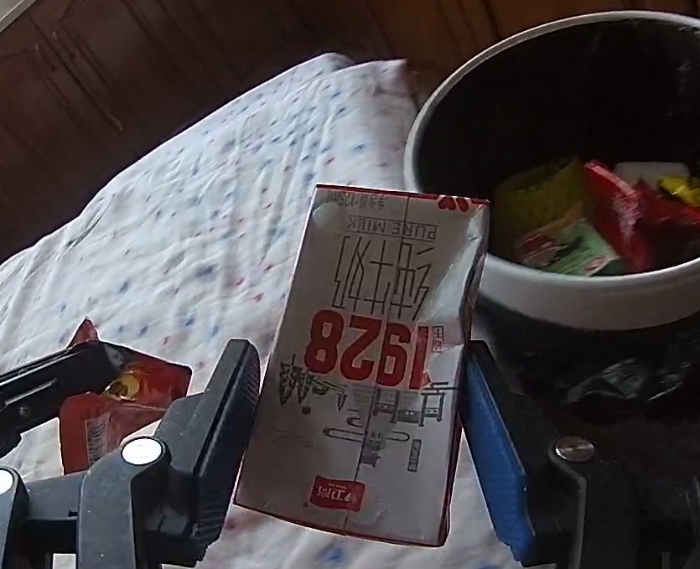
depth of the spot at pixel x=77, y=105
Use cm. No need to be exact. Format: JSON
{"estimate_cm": 136}
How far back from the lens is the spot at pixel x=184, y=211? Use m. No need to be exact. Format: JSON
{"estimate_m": 0.38}
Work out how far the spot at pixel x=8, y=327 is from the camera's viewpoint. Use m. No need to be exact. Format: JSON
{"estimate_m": 0.42}
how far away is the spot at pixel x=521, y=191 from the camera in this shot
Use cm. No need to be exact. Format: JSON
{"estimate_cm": 29}
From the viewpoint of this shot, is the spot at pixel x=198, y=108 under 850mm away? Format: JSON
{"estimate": false}
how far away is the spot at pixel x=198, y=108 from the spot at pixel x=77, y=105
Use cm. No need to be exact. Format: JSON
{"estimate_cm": 40}
